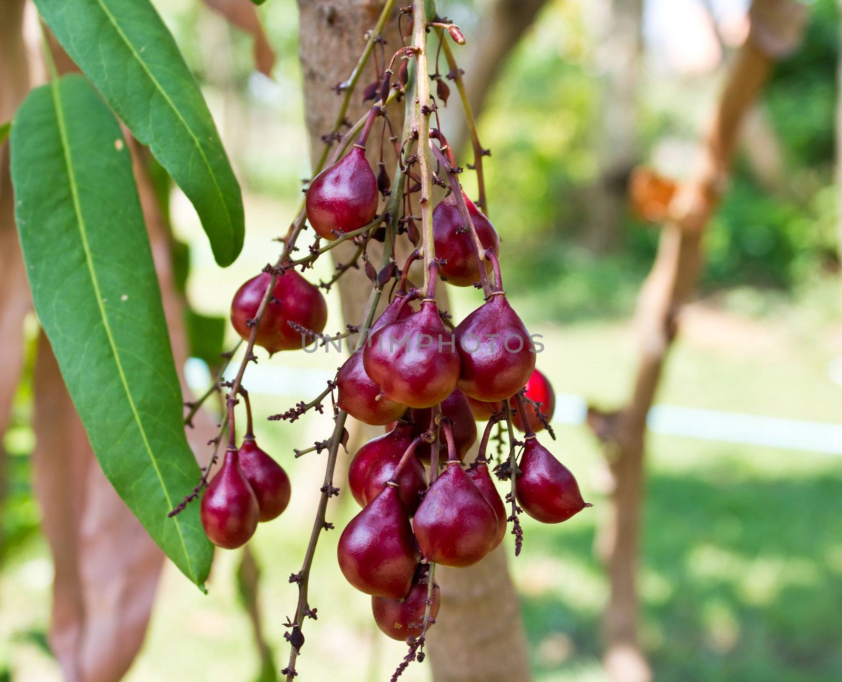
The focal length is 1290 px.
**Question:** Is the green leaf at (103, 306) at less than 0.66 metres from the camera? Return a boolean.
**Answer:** true

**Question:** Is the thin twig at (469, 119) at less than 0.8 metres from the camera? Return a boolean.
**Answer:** true

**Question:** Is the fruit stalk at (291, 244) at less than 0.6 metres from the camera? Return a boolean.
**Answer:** true

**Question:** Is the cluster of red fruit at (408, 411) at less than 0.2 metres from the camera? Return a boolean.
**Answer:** false

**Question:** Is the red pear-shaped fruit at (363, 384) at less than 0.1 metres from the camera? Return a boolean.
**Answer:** false

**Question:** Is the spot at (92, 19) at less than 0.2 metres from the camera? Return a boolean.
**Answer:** false

